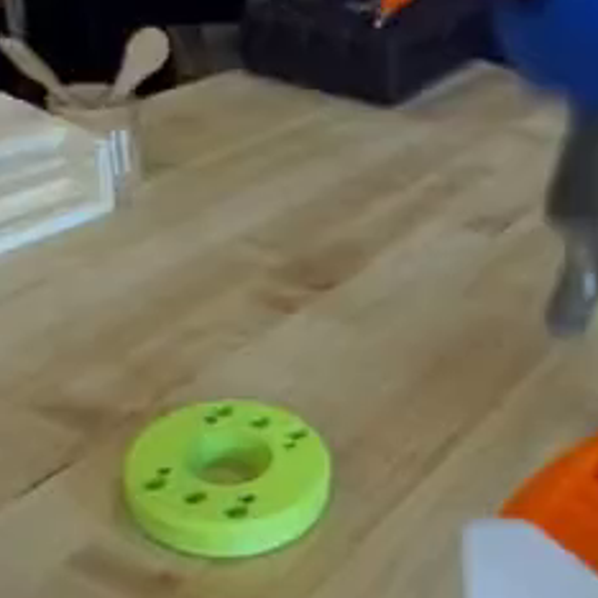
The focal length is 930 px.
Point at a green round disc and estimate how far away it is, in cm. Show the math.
Location: (226, 481)
Edge pixels: (123, 480), (330, 480)
Apparent size = 330 − 123 = 207 px
Real size ≈ 8.7 cm
Depth = focal length × real size / apparent size = 930 × 8.7 / 207 = 39.1 cm
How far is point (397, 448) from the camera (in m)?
0.456
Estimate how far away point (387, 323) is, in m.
0.550
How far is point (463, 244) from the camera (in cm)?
64.6
